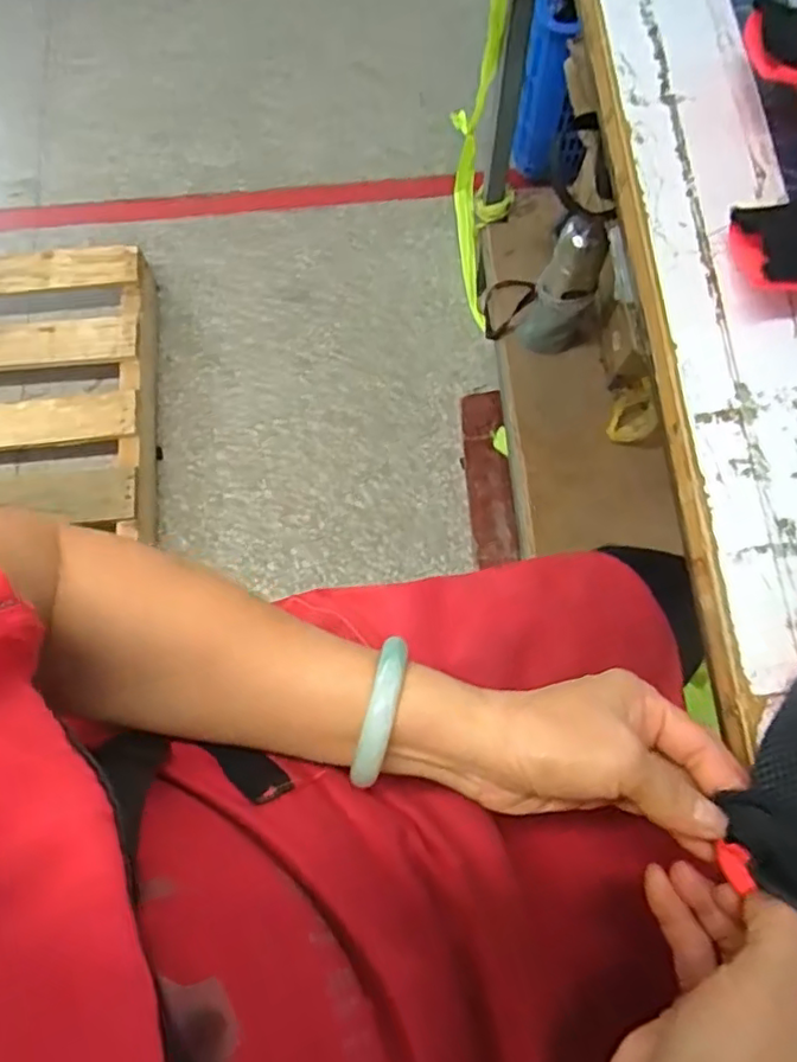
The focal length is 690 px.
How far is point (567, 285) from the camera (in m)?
0.912
